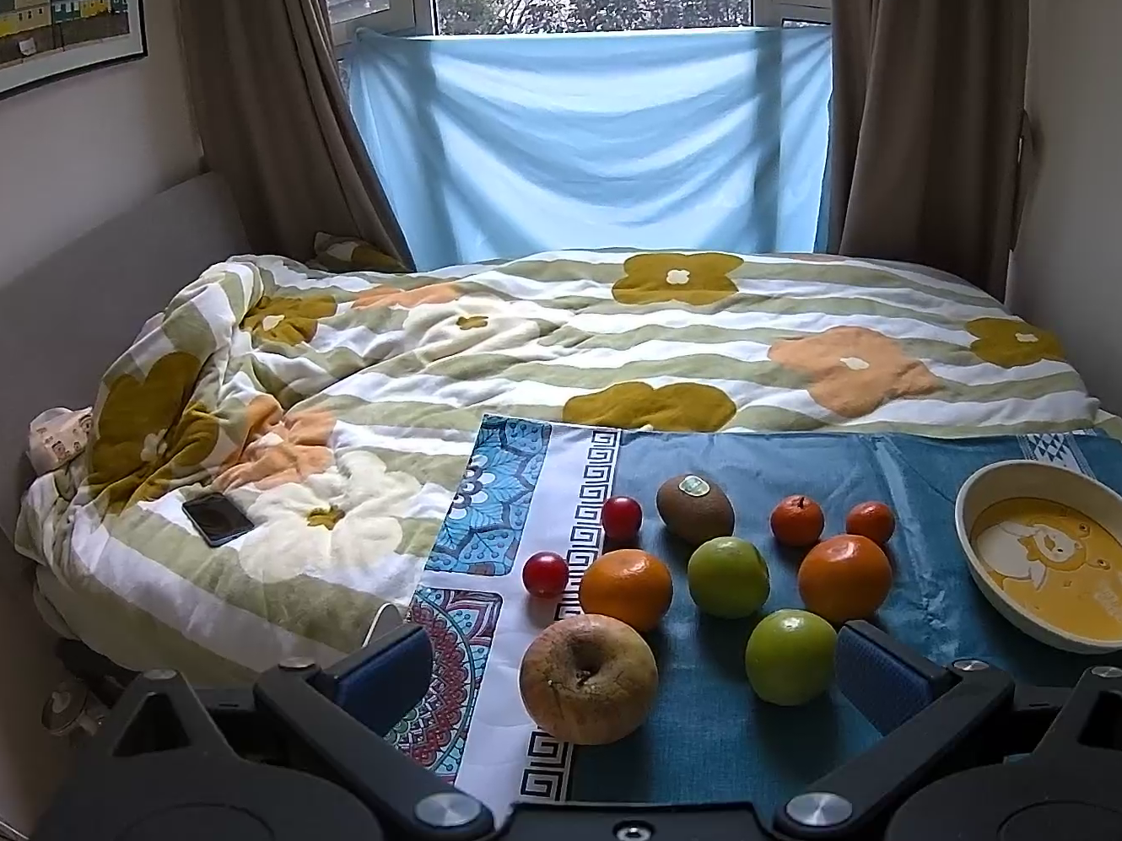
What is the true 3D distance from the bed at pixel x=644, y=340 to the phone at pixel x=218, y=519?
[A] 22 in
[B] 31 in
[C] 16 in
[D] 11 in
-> B
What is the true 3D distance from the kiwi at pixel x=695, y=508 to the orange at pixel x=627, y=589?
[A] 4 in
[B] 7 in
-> A
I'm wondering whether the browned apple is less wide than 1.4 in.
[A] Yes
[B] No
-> B
